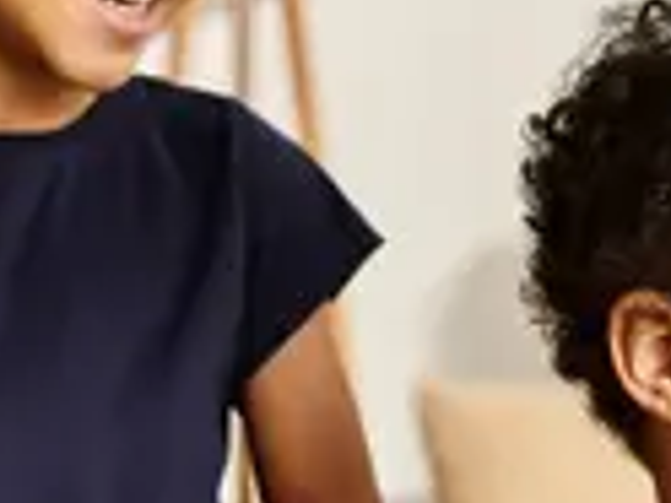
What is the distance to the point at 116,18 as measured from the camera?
1263mm

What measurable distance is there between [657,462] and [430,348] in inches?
87.0

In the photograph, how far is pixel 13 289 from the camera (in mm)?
1331

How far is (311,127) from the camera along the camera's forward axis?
3243 millimetres

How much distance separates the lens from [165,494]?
135cm

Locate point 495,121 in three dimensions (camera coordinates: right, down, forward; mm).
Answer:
(153, -124, 3446)

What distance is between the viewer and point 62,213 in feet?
4.40

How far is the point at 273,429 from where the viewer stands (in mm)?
1388

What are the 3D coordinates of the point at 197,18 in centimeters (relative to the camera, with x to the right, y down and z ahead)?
(-13, -21, 332)

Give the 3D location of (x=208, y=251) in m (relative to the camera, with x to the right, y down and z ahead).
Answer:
(-0.05, 0.00, 1.37)

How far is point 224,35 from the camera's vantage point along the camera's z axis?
11.1ft

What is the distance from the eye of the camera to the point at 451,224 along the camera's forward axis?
3.47m

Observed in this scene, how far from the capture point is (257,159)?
140cm
